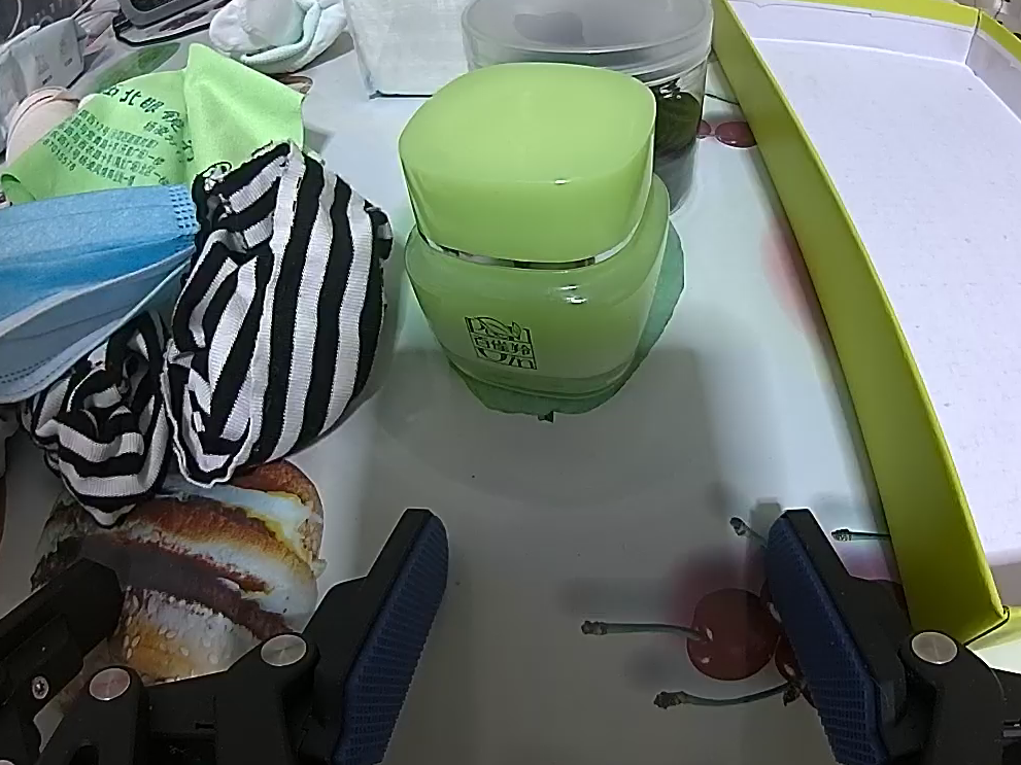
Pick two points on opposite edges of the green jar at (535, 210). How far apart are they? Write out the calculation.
Physical span ~ 7.2 cm
Edges: (527, 63), (547, 395)
Apparent span = sqrt((547 - 527)**2 + (395 - 63)**2) = 333 px
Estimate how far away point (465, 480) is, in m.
0.133
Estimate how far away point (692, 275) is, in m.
0.171
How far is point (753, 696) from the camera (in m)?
0.104
